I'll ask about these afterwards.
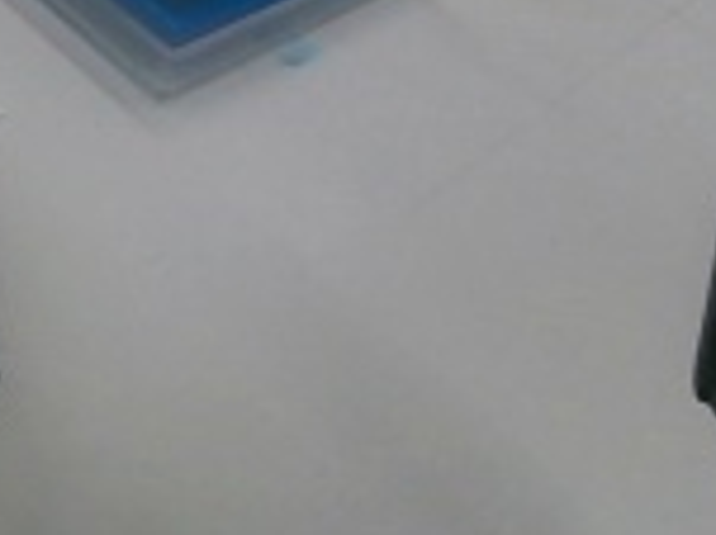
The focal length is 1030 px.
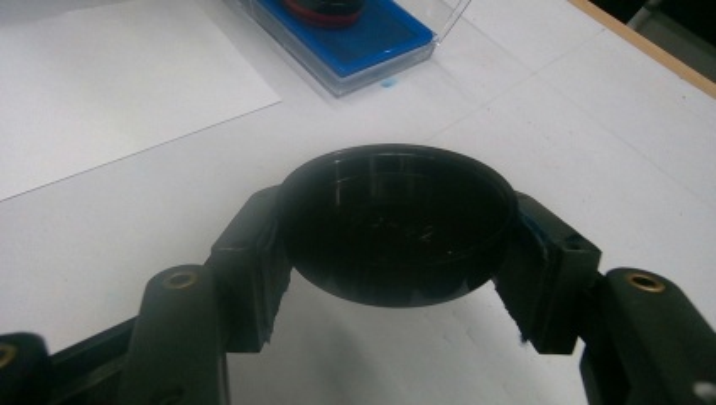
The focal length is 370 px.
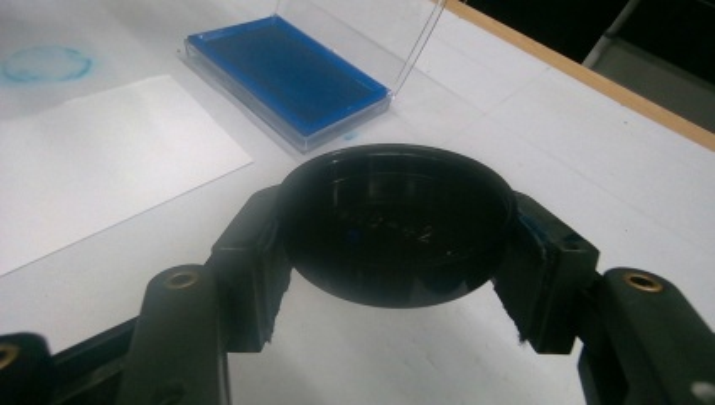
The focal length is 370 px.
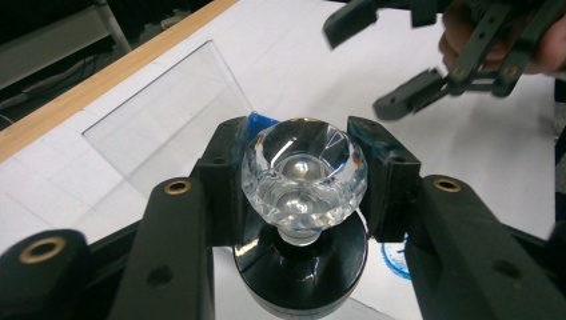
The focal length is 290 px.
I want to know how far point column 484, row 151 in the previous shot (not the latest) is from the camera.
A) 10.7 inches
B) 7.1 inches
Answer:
A
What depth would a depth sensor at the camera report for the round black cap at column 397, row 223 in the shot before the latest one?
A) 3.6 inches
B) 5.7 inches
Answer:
A
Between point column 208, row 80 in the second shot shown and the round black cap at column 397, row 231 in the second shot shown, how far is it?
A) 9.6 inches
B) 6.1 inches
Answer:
B
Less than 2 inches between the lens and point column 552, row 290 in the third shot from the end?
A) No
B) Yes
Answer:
A
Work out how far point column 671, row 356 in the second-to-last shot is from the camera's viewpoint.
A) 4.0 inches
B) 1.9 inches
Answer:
B
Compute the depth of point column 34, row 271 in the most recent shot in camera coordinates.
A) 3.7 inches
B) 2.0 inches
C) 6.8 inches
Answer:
B
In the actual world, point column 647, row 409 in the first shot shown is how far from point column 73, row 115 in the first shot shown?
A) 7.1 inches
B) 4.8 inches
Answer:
B
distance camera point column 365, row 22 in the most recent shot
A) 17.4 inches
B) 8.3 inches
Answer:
B
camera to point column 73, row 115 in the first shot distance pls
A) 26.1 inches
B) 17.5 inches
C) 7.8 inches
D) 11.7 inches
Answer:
C
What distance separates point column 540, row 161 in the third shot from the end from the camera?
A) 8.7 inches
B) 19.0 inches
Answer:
A
